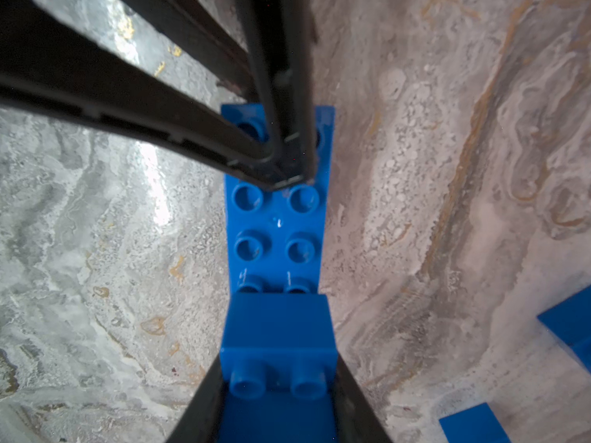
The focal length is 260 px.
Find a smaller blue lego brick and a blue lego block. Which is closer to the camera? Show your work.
Smaller blue lego brick: at (474, 431), depth ≈ 16.1 cm
Blue lego block: at (275, 222), depth ≈ 8.2 cm
Comparison: 8.2 < 16.1
Closer: blue lego block
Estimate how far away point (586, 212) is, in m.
0.118
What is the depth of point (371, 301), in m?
0.142
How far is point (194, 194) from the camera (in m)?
0.123
